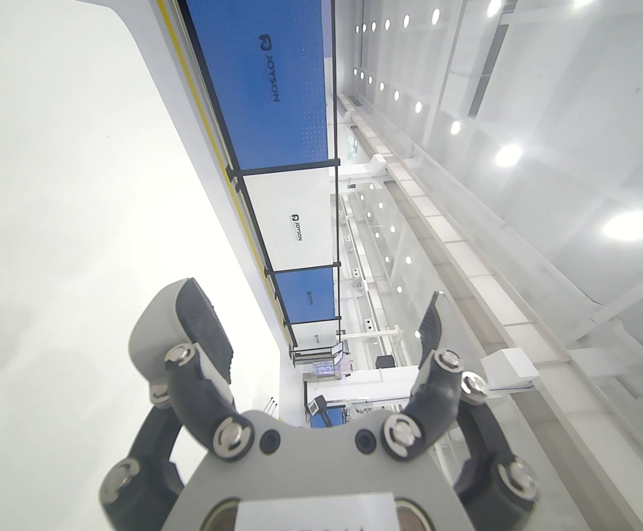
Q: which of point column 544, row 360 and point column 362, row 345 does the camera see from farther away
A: point column 362, row 345
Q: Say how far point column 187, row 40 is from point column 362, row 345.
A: approx. 5.78 m
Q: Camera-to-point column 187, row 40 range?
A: approx. 1.49 m
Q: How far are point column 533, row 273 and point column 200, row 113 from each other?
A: approx. 4.25 m
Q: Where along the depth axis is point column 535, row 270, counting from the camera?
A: approx. 3.03 m
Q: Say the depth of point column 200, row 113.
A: approx. 1.68 m
